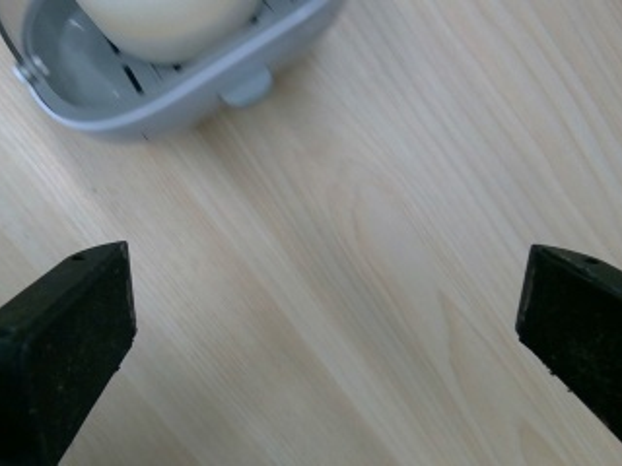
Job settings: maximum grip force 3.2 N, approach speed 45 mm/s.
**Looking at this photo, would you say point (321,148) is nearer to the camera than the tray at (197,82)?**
no

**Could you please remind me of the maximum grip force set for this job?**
3.2 N

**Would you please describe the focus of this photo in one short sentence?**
The photo looks soft and slightly blurry.

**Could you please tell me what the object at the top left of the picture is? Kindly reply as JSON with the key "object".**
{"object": "a grey plastic basket-like container with slots in its base and a smooth, rounded cream-coloured item inside"}

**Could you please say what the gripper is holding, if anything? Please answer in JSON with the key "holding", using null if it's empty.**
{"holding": null}

